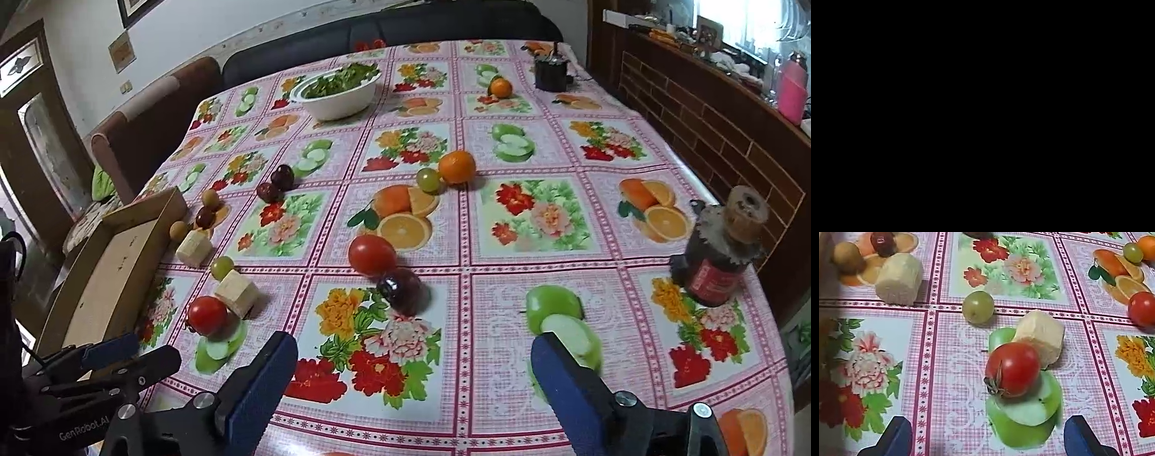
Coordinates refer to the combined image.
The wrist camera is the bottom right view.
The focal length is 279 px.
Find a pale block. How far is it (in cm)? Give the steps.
Pixel: (1037, 338)
Edges: (1022, 317), (1060, 353)
Apparent size = √((1060 − 1022)² + (353 − 317)²) = 52 px
True size ≈ 3.3 cm
Distance from the camera = focal length × true size / apparent size = 279 × 3.3 / 52 = 17.7 cm
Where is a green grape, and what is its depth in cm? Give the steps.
Pixel: (978, 306)
Edges: (978, 290), (978, 326)
Apparent size = 326 − 290 = 36 px
True size ≈ 2.5 cm
Distance from the camera = focal length × true size / apparent size = 279 × 2.5 / 36 = 19.4 cm
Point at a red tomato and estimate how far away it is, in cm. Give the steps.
Pixel: (1013, 368)
Edges: (1012, 341), (1012, 397)
Apparent size = 397 − 341 = 56 px
True size ≈ 3.1 cm
Distance from the camera = focal length × true size / apparent size = 279 × 3.1 / 56 = 15.4 cm
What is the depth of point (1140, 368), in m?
0.20
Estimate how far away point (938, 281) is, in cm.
22.0
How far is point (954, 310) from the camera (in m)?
0.20
